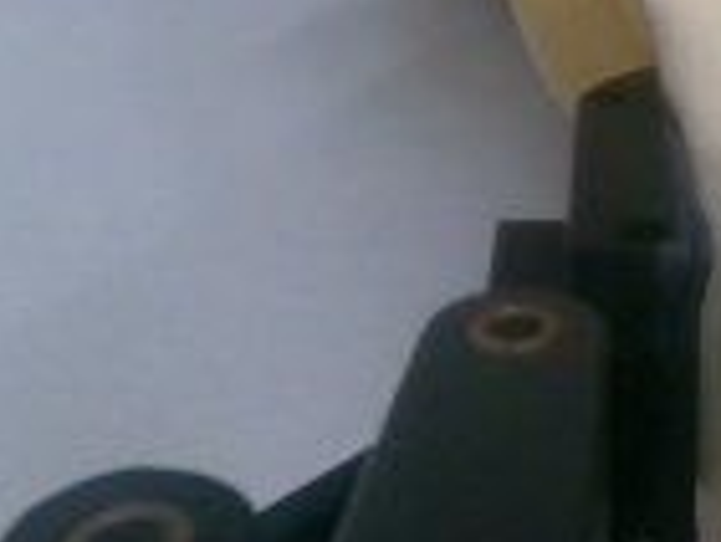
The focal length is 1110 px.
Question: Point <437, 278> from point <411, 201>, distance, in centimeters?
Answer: 1.0 cm

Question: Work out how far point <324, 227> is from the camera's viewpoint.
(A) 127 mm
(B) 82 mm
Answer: A

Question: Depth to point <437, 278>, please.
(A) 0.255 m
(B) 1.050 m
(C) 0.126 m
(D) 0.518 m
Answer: C

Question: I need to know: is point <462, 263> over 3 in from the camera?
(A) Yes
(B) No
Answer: A

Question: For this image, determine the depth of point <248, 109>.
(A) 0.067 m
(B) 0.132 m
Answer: B

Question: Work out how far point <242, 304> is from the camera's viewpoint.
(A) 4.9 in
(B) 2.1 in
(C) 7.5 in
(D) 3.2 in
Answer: A

